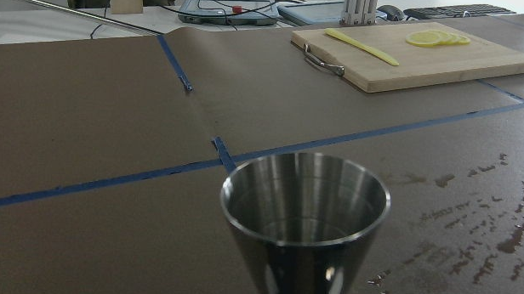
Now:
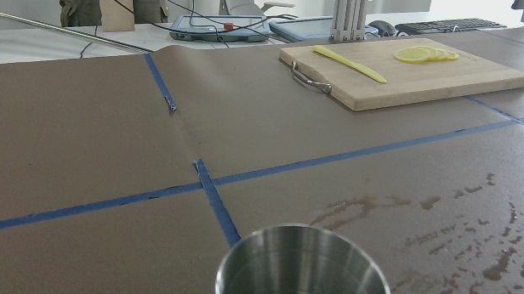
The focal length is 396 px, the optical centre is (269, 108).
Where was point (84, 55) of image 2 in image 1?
[94, 37]
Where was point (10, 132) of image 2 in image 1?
[31, 109]
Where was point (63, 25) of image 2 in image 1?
[71, 7]
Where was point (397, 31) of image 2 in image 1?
[406, 15]
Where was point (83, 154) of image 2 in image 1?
[104, 130]
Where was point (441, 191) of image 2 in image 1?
[454, 170]
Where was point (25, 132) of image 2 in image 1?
[45, 109]
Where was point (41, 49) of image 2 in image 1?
[51, 31]
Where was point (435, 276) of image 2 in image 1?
[451, 249]
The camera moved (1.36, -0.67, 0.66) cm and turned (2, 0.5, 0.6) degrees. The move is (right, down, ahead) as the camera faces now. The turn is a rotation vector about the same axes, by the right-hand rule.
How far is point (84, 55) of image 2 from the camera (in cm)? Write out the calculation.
Match in image 1: (94, 37)
Lens distortion: small
With the camera's turn undone = (94, 37) rotated by (-2, -0.5, -0.6) degrees = (90, 53)
Parallax in x = 90 − 84 = 6 px, too small to triangulate
Estimated depth ≈ 98.8 cm
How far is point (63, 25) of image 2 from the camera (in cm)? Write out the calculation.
Match in image 1: (71, 7)
Lens distortion: small
With the camera's turn undone = (71, 7) rotated by (-2, -0.5, -0.6) degrees = (67, 23)
Parallax in x = 67 − 63 = 4 px, too small to triangulate
Estimated depth ≈ 153.0 cm
